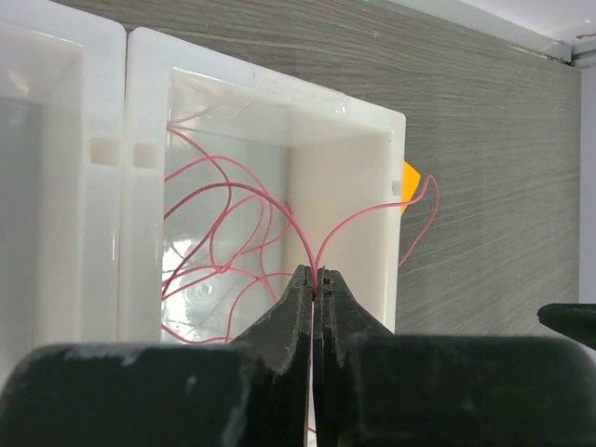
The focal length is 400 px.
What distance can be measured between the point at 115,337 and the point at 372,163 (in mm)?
125

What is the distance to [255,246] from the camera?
0.225 meters

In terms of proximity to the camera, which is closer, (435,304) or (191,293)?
(191,293)

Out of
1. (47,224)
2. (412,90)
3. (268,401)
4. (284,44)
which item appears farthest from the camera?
(412,90)

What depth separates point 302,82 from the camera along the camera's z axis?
0.144 meters

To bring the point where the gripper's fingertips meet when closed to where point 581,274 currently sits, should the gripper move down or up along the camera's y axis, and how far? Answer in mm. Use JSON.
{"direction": "down", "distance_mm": 63}

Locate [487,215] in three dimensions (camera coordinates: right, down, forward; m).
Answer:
(0.191, -0.008, 0.391)

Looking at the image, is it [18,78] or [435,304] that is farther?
[435,304]

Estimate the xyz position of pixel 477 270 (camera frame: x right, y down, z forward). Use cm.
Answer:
(17.7, 4.7, 38.4)

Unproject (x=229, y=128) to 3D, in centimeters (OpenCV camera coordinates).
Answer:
(-3.1, -4.4, 19.0)

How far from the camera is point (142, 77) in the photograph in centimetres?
11.2

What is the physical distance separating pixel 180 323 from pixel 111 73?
128 millimetres

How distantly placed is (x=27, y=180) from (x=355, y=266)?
5.53 inches

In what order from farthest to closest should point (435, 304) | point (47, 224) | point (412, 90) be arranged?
1. point (435, 304)
2. point (412, 90)
3. point (47, 224)

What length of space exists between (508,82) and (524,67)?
0.153ft

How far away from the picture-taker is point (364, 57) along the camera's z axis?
0.274m

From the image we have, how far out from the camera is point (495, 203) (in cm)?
40.0

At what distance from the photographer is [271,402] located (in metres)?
0.046

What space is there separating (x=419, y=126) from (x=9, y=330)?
285mm

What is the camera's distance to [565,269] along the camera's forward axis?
53.9 centimetres

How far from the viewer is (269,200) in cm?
22.8

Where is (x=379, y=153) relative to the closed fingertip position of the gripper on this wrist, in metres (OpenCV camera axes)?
(0.030, -0.051, 0.032)

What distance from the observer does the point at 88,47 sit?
0.343 feet

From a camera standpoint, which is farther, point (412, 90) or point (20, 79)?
point (412, 90)

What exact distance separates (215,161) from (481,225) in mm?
287

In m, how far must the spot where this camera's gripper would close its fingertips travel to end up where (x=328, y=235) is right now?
0.060

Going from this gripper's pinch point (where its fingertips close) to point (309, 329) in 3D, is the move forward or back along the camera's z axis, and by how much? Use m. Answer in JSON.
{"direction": "back", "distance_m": 0.062}
